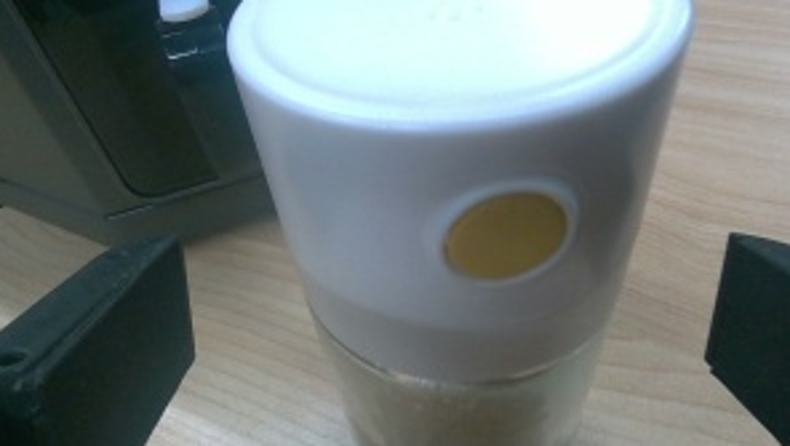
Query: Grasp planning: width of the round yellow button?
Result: about 1.4 cm
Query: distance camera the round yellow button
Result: about 6.5 cm
